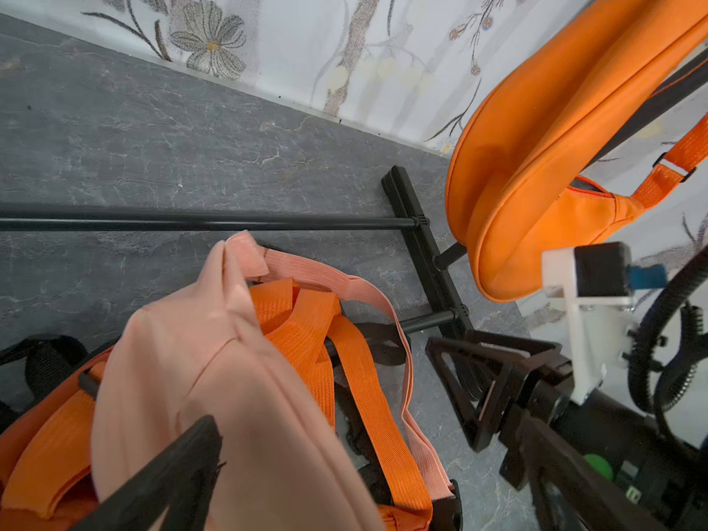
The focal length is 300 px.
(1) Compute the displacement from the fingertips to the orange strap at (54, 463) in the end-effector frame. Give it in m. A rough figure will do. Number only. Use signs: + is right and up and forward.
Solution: [-0.15, -0.05, +0.02]
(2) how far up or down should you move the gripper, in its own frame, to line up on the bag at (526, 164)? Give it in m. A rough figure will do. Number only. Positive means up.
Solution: +0.05
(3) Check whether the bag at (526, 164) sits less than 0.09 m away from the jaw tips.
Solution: No.
